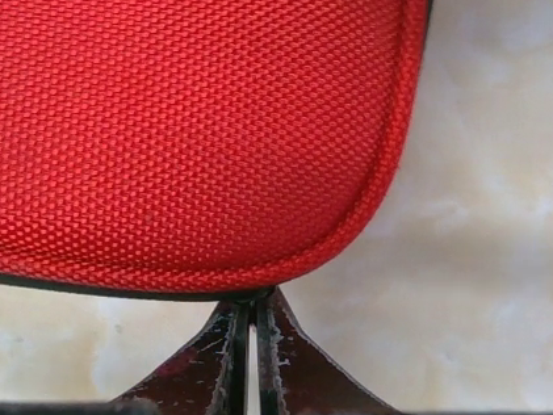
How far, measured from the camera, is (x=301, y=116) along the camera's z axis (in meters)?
0.105

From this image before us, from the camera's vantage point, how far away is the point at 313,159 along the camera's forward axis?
0.106m

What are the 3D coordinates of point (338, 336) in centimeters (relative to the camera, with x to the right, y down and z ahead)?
(2.3, 4.8, 21.1)

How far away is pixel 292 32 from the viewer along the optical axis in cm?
10.5

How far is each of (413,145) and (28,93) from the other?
149mm

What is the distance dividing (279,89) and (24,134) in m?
0.046

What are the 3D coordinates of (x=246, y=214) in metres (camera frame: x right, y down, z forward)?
(-0.006, 0.001, 0.104)

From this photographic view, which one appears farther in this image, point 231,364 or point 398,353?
point 398,353

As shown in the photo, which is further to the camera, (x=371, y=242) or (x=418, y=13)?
(x=371, y=242)

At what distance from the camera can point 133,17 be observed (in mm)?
103

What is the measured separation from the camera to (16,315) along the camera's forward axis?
0.201 meters

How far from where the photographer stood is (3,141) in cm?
10.0

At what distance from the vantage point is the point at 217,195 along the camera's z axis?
10.3cm

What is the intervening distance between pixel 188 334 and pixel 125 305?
25mm

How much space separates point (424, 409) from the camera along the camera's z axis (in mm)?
214

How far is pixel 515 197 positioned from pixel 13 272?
0.183 meters

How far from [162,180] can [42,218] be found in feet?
0.072

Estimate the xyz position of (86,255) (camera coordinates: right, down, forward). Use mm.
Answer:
(-34, 9, 101)

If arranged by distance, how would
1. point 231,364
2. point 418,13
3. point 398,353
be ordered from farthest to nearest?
point 398,353 → point 418,13 → point 231,364

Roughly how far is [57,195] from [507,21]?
0.189 m

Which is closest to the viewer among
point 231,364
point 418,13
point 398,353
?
point 231,364

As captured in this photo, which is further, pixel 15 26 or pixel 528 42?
pixel 528 42

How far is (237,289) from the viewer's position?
10.7 centimetres
